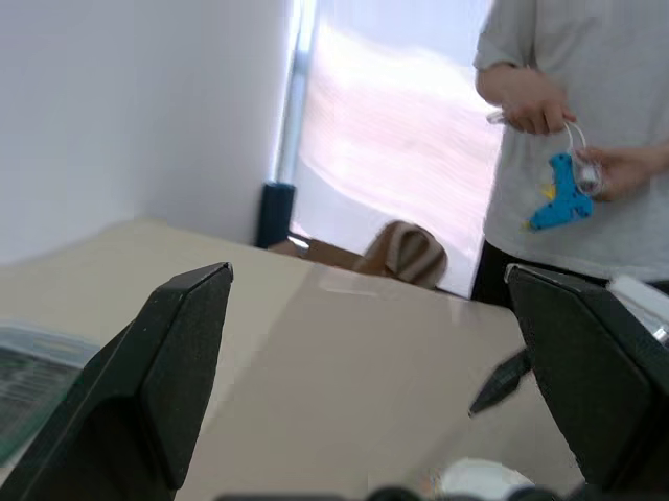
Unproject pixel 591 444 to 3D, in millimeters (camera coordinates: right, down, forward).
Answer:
(46, 34, 73)

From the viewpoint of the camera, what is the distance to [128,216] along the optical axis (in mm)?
836

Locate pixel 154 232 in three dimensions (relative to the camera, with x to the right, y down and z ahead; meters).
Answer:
(-0.358, -0.039, 0.813)

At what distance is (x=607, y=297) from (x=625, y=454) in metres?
0.026

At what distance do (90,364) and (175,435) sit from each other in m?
0.018

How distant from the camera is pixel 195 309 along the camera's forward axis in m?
0.079

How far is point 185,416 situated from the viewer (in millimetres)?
74

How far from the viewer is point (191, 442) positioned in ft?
0.251

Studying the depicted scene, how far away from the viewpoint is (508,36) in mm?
743

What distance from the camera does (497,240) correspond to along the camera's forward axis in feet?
2.794

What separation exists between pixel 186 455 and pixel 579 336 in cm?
7.5

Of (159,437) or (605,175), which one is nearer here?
(159,437)

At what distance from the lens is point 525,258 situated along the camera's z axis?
32.18 inches

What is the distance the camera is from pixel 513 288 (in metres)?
0.105

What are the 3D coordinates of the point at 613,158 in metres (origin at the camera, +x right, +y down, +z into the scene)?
(0.421, -0.144, 0.623)

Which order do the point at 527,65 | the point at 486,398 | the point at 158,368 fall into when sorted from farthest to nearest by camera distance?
1. the point at 527,65
2. the point at 486,398
3. the point at 158,368

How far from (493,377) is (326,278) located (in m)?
0.514

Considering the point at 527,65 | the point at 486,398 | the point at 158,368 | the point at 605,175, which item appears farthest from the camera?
the point at 527,65

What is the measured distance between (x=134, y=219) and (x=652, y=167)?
3.080 ft

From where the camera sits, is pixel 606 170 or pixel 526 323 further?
pixel 606 170

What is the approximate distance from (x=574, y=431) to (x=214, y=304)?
7.7 cm

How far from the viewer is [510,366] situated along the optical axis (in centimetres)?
26.9

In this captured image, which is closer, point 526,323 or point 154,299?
point 154,299
